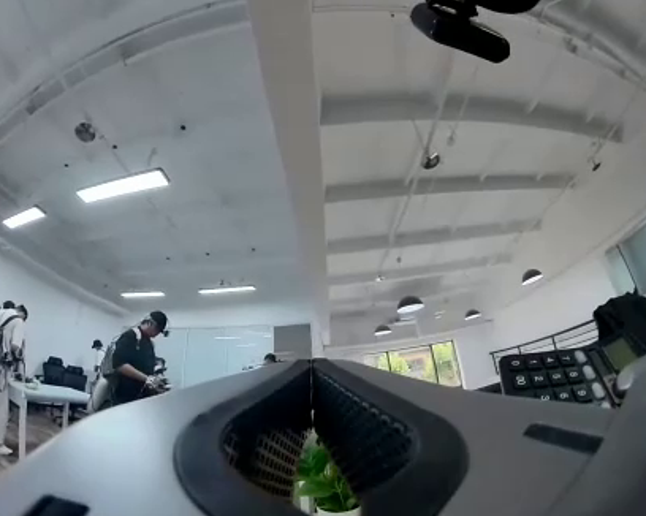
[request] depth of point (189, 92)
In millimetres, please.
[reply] About 1947 mm.
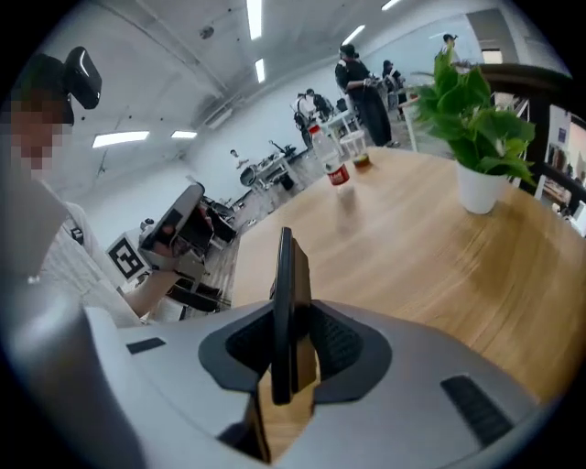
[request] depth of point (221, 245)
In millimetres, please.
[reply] About 3191 mm.
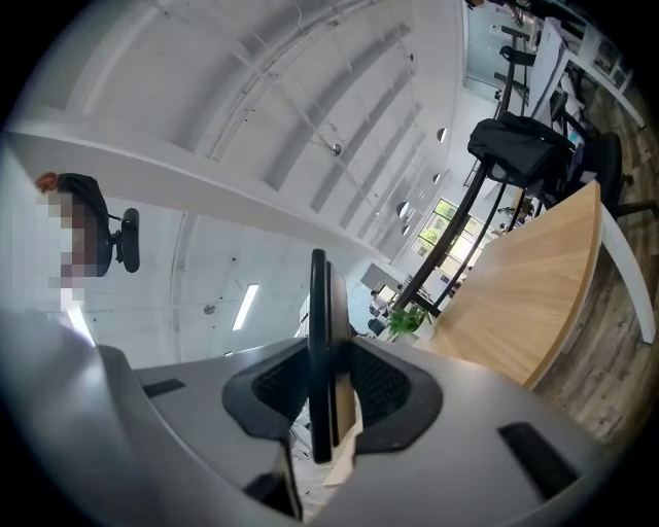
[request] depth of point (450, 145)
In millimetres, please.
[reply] About 5138 mm.
